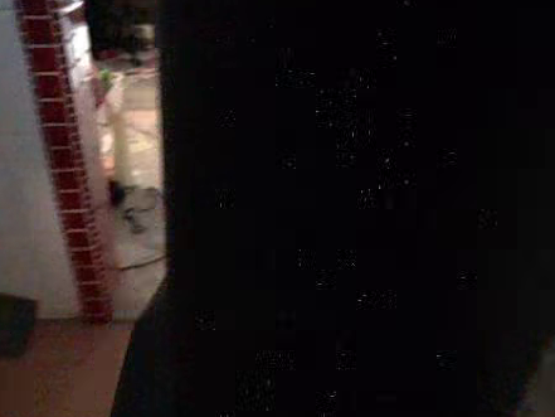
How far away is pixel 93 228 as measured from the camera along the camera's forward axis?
1.087m

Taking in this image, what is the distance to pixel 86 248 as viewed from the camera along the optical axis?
1103mm

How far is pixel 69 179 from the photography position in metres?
1.015

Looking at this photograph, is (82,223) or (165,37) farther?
(82,223)

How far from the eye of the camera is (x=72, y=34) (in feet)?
3.052

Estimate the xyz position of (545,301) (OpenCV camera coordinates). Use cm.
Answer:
(2.8, 1.0, 5.7)

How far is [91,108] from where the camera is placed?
1062 mm

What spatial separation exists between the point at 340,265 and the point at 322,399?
0.018 metres

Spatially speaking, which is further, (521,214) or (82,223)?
(82,223)

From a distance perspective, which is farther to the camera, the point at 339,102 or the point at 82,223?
the point at 82,223

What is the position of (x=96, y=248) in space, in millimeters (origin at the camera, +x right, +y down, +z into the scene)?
(-404, 90, 1112)

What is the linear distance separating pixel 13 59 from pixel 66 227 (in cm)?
36.4

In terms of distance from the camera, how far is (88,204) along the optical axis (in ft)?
3.450

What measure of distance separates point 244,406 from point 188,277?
0.019 metres

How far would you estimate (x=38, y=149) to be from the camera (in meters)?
0.984

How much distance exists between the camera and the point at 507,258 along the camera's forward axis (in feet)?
0.178

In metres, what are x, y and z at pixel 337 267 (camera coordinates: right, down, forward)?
(0.006, 0.006, 0.056)

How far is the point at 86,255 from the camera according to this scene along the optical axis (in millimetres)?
1111

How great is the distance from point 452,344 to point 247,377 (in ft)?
0.077
